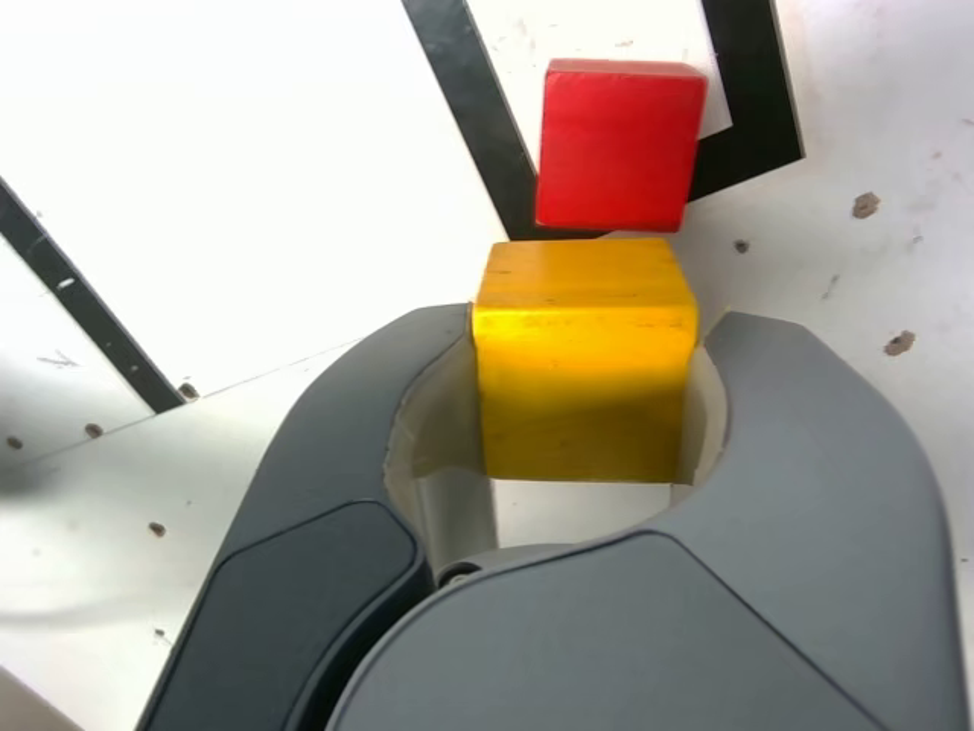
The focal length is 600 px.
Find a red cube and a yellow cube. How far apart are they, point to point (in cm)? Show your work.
Red cube: pixel (620, 125), depth ≈ 15.1 cm
Yellow cube: pixel (539, 320), depth ≈ 10.0 cm
Gap across the image ≈ 6.0 cm
Depth gap = 15.1 − 10.0 = 5.1 cm
Straight-line distance = √(gap across the image² + depth gap²) = √(6.0² + 5.1²) = 7.9 cm
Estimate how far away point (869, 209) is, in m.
0.190
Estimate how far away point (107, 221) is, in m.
0.229
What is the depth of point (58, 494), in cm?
31.8
